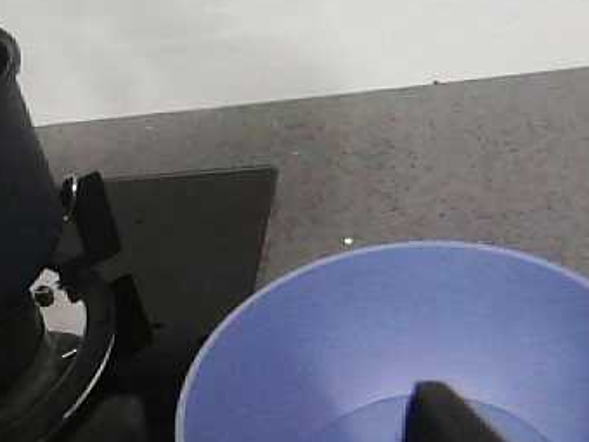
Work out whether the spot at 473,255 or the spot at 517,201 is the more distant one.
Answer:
The spot at 517,201.
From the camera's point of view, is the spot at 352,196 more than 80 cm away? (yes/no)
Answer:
No.
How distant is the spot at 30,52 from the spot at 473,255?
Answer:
Approx. 40.5 cm.
